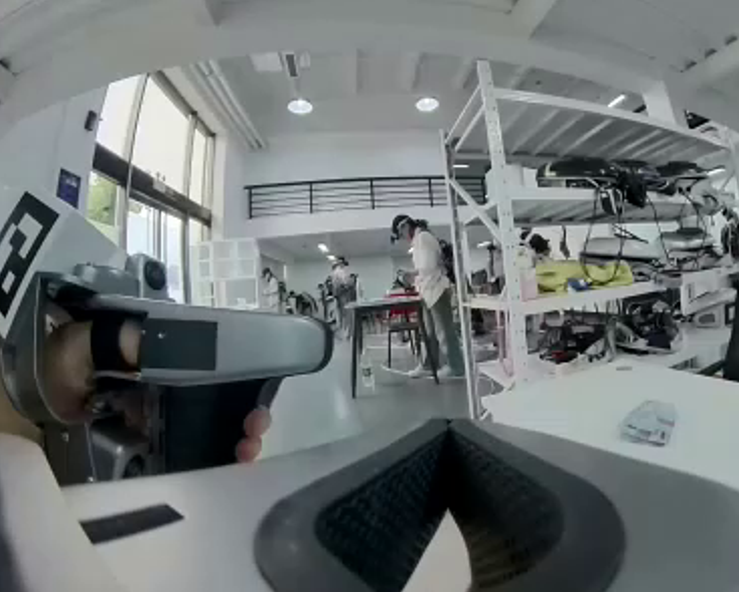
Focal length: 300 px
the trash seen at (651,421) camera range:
0.5 m
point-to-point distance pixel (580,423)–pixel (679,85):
3.3 m
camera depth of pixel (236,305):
5.3 m
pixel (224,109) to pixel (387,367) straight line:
6.0 m
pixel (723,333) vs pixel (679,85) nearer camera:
pixel (723,333)
